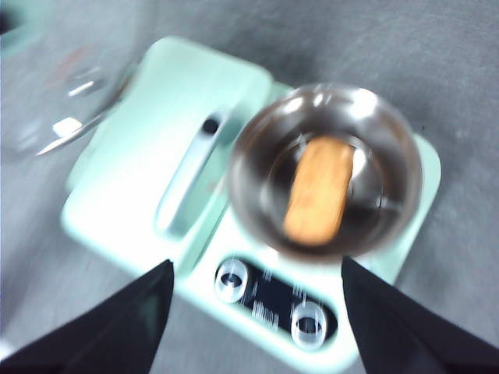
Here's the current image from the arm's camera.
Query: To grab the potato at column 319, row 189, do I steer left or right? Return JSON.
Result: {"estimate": "right"}
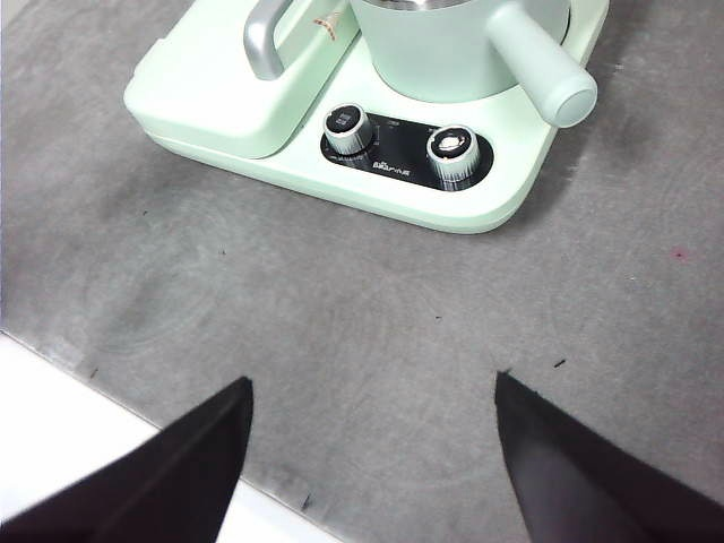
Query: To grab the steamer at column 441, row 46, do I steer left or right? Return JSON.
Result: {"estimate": "right"}
